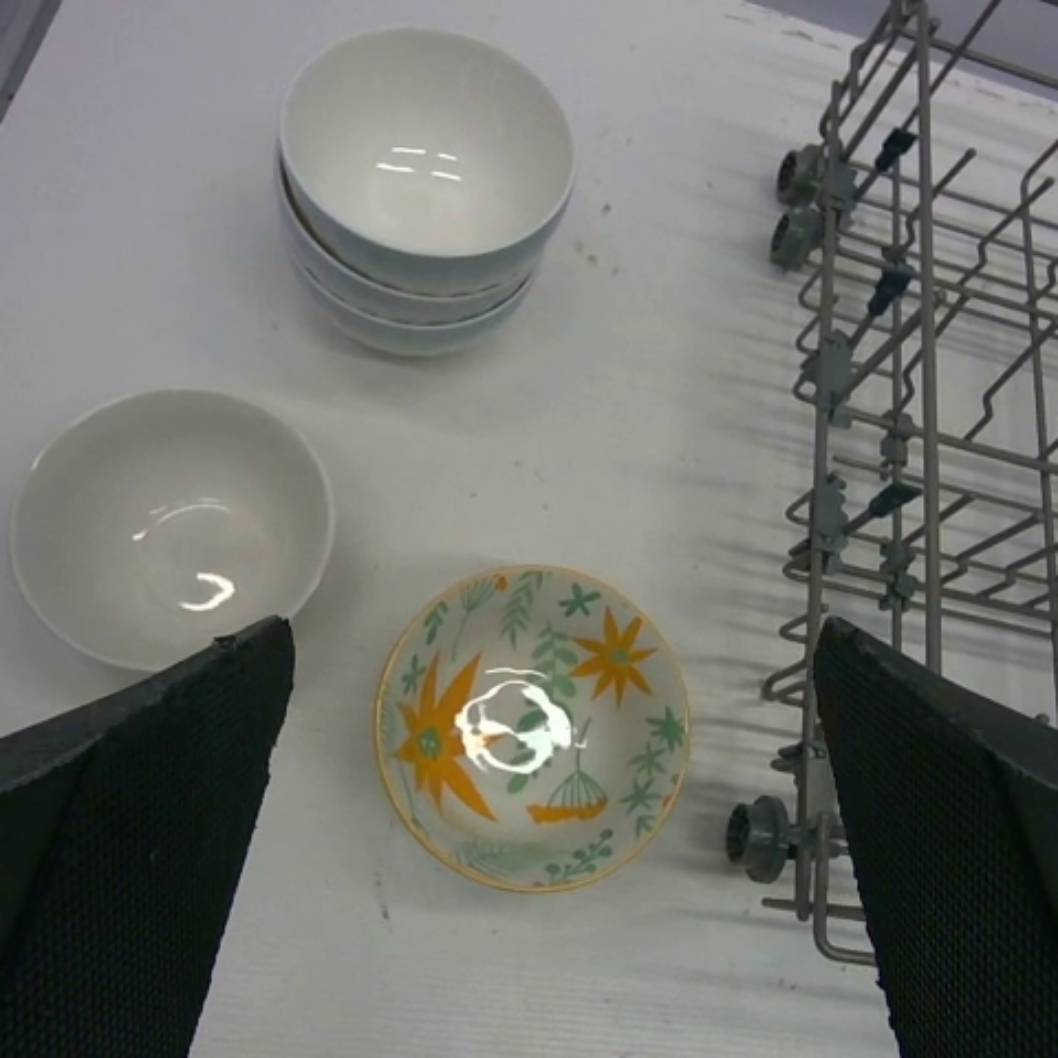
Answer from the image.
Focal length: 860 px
(1) the rack @ (1041, 384) or the floral bowl @ (530, 695) nearer to camera
[A] the floral bowl
[B] the rack
Solution: [A]
(2) Give your best guess for how wide the floral bowl @ (530, 695) is.
[A] 25.7 centimeters
[B] 11.9 centimeters
Solution: [B]
